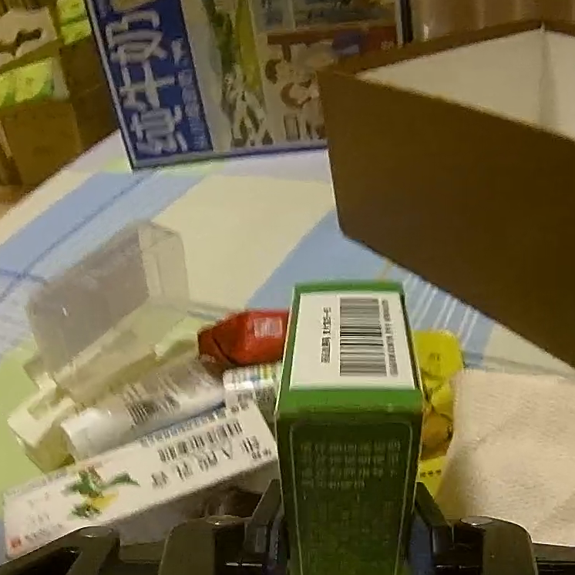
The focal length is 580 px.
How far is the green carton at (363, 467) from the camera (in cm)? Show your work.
Real size: about 2.5 cm
Opposite edges: (280, 467), (416, 467)
Size in the image = 416 - 280 = 136 px
Depth = focal length * real size / size in the image = 580 * 2.5 / 136 = 10.7 cm
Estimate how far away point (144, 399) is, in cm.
27.0
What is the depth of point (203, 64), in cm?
45.4
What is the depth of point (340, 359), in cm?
11.1
